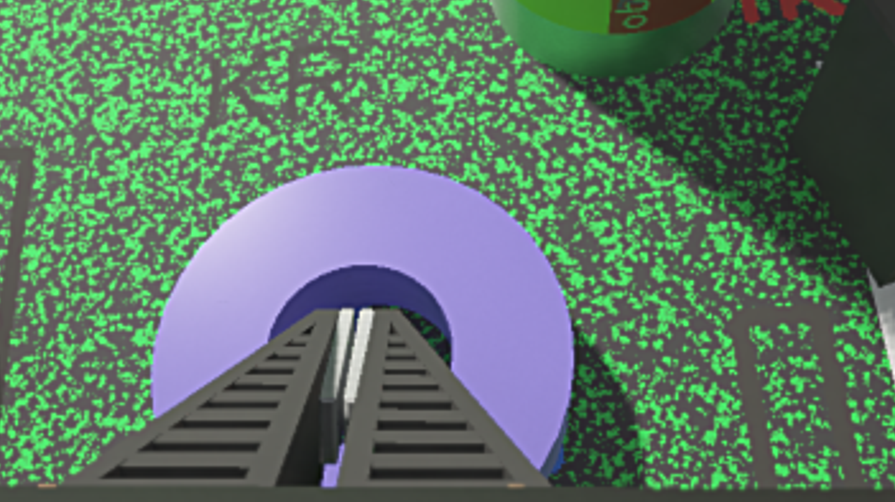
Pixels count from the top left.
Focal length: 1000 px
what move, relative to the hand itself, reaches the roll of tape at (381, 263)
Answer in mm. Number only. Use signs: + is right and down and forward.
[3, -6, 21]

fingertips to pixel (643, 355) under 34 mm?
No.

